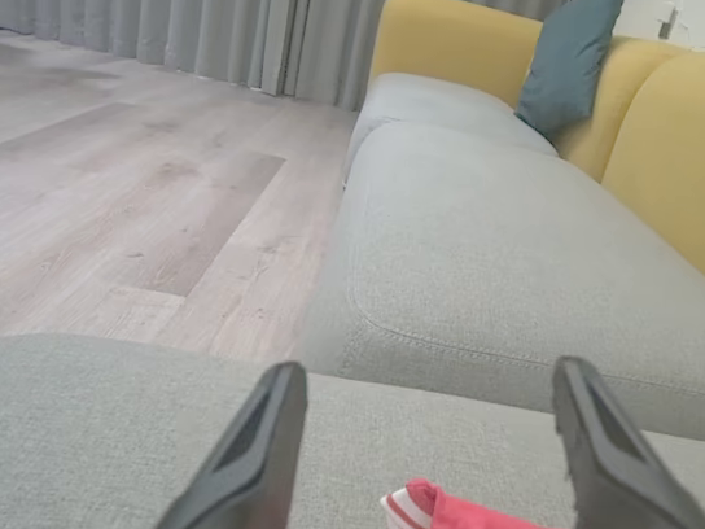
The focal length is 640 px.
> The spot at pixel (511, 345) — depth? Answer in centimeters. Just the number.
58.5
> By how much does the camera's distance to the spot at pixel (661, 304) exceed its distance to the spot at pixel (504, 498)? Answer in centimeters. Just the number.
36.8
> What's farther from the viewpoint: the spot at pixel (452, 389) or the spot at pixel (412, 501)?
spot at pixel (452, 389)
> I'd like the distance from the camera to the spot at pixel (350, 17). Answer in centimeters. Just the number.
356.1
> The spot at pixel (222, 48) is how far from the camera? Answer in centimeters. Just the number.
363.6
